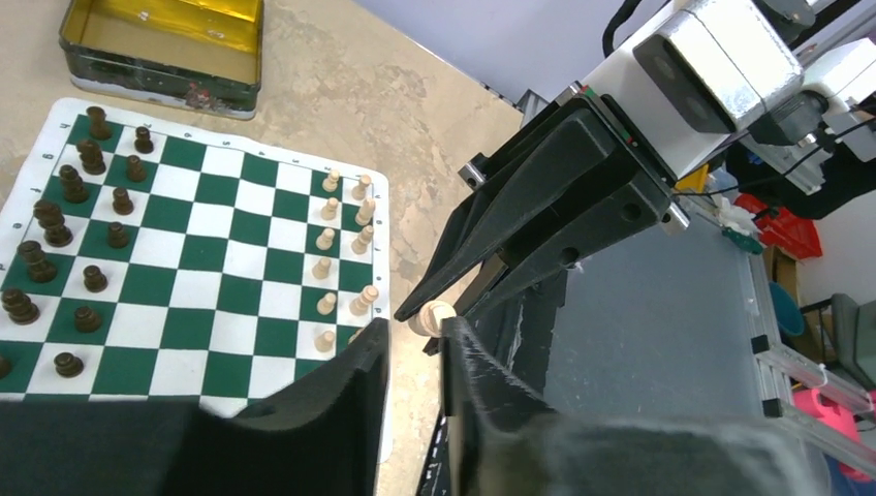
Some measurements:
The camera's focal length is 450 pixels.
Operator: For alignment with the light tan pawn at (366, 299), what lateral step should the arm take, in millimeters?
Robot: 67 millimeters to the left.
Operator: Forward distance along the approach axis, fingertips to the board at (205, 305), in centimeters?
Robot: 14.9 centimeters or so.
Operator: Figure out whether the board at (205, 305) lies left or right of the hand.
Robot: My answer: left.
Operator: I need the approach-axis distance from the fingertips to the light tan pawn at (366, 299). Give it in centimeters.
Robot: Roughly 17.3 centimeters.
